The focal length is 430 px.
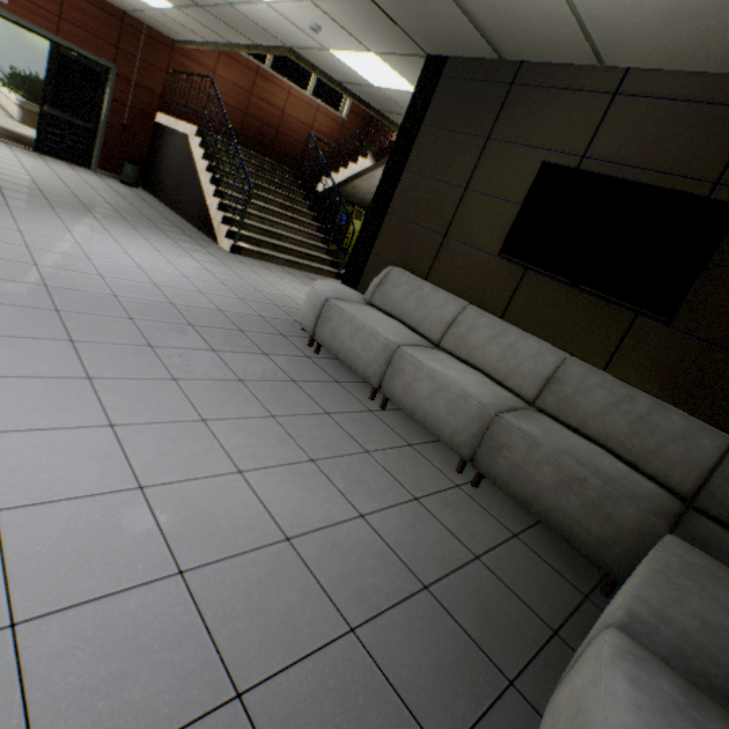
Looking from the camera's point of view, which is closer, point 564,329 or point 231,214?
point 564,329

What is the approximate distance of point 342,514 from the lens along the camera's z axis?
7.76ft

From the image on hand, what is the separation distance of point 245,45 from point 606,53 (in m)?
6.58

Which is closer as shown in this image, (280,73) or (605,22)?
(605,22)

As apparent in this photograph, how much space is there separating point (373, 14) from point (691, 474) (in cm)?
494

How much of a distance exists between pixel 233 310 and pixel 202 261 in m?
1.91

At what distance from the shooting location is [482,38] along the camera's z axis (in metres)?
3.86

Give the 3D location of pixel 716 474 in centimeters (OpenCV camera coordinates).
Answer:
(225, 70, 271)

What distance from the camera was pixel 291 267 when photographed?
8.54 meters

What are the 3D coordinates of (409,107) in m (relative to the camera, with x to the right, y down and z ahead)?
(0.52, -2.92, 4.86)

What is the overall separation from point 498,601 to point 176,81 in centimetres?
1176

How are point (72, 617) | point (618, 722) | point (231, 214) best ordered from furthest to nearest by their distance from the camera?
1. point (231, 214)
2. point (72, 617)
3. point (618, 722)

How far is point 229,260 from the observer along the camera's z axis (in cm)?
703

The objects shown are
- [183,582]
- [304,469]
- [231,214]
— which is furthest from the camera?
[231,214]

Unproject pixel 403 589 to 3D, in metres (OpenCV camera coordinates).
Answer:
(0.19, 1.05, 2.04)

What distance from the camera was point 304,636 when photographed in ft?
5.41

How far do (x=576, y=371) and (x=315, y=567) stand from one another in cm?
251

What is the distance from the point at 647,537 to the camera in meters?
2.41

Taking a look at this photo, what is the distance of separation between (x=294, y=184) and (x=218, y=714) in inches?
412

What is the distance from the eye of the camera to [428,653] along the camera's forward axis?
1775 millimetres

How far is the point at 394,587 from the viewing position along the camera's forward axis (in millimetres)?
2029

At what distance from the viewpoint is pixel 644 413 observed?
303 cm

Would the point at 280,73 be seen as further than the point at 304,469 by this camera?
Yes
